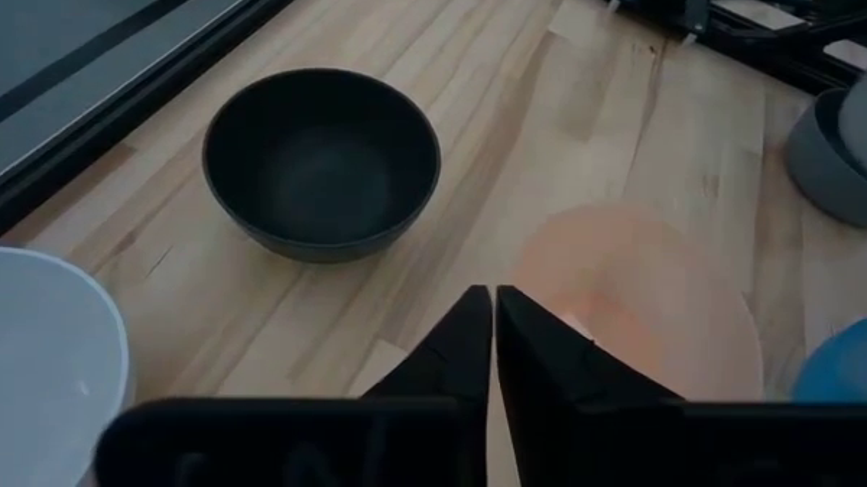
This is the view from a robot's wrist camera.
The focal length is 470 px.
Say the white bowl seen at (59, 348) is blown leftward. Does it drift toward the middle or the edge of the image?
The edge.
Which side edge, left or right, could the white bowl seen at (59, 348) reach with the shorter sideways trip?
Left.
